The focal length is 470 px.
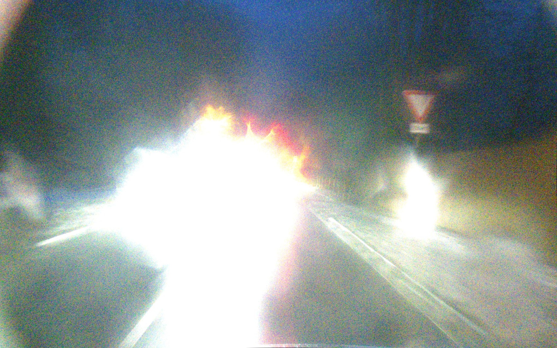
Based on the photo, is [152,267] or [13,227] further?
[13,227]

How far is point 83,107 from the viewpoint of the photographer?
163ft

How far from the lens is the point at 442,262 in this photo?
25.6 feet

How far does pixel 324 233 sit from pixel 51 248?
19.6 ft

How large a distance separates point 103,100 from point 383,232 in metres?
42.0

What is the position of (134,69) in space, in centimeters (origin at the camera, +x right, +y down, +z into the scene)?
(-1111, -728, 3501)

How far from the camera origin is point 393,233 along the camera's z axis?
1082 centimetres

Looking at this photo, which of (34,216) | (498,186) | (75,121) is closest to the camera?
(498,186)

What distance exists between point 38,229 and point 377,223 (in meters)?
8.55

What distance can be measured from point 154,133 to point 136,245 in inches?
994

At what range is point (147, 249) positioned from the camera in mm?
9080

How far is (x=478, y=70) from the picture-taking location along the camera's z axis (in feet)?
58.8

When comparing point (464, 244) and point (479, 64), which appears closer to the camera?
point (464, 244)

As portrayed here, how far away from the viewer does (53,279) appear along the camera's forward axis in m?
6.57

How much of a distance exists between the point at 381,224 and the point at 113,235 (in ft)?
22.5

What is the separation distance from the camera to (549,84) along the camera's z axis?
21.7m

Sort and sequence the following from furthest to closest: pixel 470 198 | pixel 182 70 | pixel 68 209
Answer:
pixel 182 70
pixel 68 209
pixel 470 198

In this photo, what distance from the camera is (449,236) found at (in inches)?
386

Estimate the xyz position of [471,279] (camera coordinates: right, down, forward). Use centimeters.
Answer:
(255, 140, 635)

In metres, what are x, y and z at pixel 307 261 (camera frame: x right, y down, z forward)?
(0.43, 1.47, 7.98)

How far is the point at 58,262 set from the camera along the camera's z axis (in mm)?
7728

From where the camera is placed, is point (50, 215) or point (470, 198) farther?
point (50, 215)

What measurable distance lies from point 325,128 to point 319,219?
87.4ft
